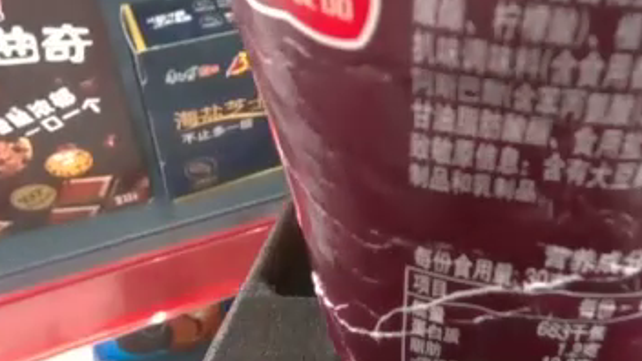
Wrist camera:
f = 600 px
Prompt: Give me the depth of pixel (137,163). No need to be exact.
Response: about 32 cm

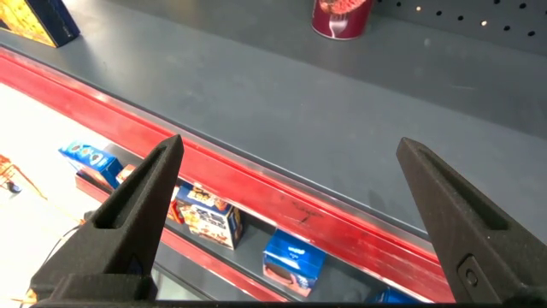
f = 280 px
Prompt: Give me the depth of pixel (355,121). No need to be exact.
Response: about 29 cm

